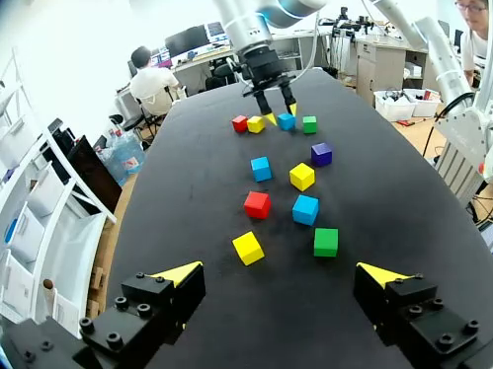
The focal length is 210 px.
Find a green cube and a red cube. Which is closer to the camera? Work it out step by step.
Green cube: at (326, 237), depth ≈ 26.1 cm
Red cube: at (259, 202), depth ≈ 31.6 cm
Comparison: 26.1 < 31.6
Closer: green cube
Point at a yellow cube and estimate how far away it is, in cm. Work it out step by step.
Location: (250, 252)
Edges: (241, 236), (255, 260)
Size in pixels = √((255 - 241)² + (260 - 236)²) = 28 px
True size ≈ 3.8 cm
Depth = focal length · true size / size in pixels = 210 · 3.8 / 28 = 28.5 cm
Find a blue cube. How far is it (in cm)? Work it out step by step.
Location: (306, 205)
Edges: (301, 223), (309, 197)
Size in pixels = √((309 - 301)² + (223 - 197)²) = 27 px
True size ≈ 4.1 cm
Depth = focal length · true size / size in pixels = 210 · 4.1 / 27 = 31.9 cm
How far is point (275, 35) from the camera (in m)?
2.16
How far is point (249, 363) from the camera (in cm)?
18.4
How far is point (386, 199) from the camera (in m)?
0.32
